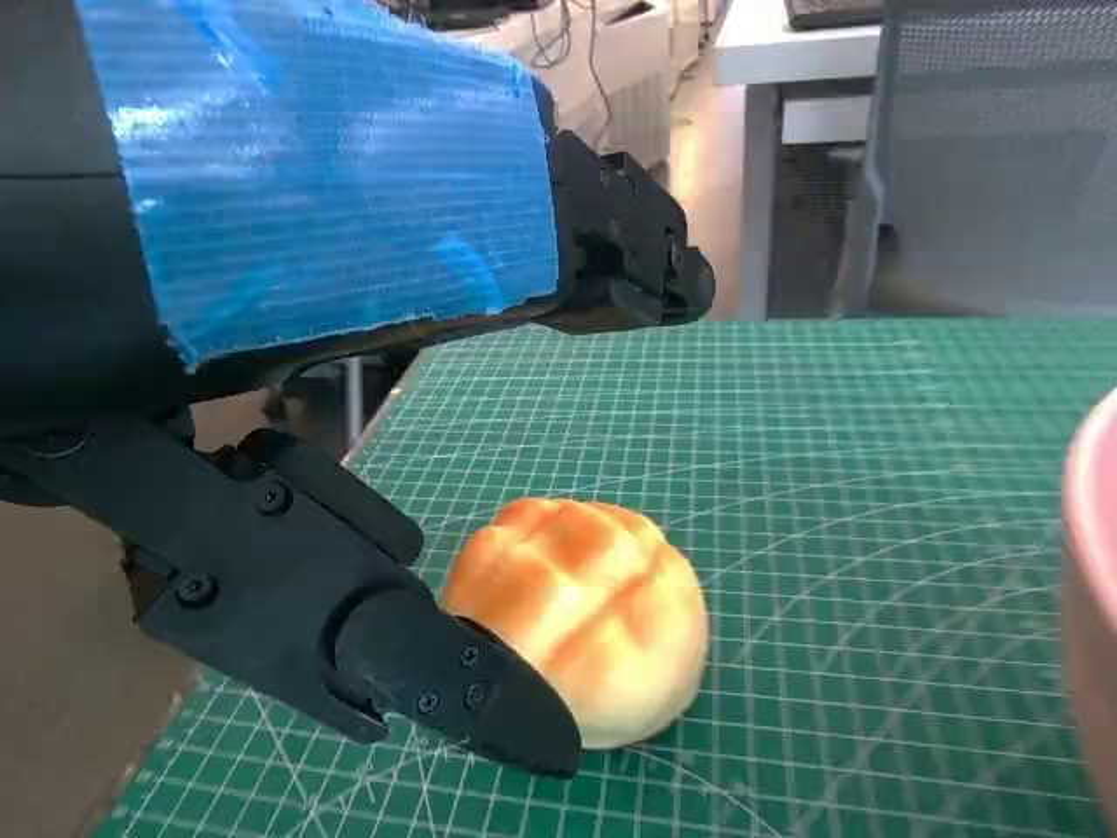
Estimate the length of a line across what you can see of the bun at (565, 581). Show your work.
Actual size: about 7.6 cm
Opposite edges: (496, 511), (688, 704)
Size in pixels = sqrt((688 - 496)^2 + (704 - 511)^2) = 272 px
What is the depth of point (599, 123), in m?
2.251
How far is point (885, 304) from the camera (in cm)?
99.4
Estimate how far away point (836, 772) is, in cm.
17.6
